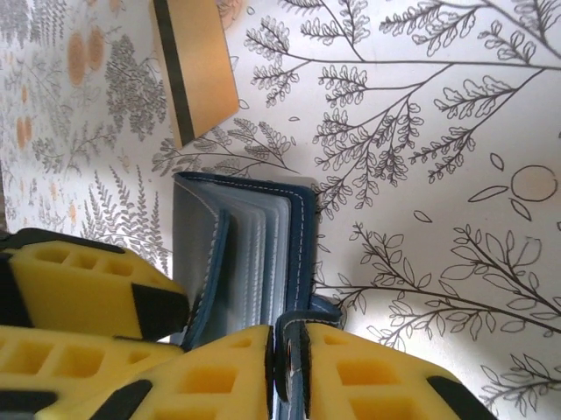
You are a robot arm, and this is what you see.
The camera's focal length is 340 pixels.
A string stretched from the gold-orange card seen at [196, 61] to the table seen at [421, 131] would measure 5 inches.
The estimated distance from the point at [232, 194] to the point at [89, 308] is 3 inches.
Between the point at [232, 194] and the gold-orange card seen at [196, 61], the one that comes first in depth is the point at [232, 194].
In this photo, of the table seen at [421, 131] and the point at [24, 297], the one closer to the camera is the table seen at [421, 131].
